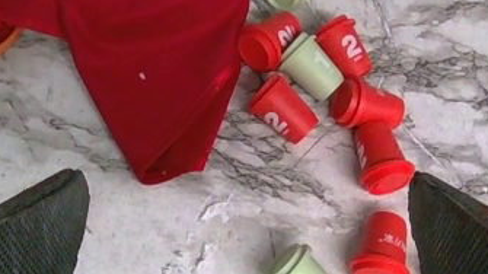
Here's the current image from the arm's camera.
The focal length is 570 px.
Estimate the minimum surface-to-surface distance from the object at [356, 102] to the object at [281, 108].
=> 1.6 centimeters
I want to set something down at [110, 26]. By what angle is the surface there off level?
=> 36°
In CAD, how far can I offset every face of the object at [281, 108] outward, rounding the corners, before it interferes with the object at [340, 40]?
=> 4.3 centimeters
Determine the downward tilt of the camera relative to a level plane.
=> 65°
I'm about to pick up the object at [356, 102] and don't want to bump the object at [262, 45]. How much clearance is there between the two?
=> 4.3 centimeters
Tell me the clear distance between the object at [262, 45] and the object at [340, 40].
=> 1.1 centimeters
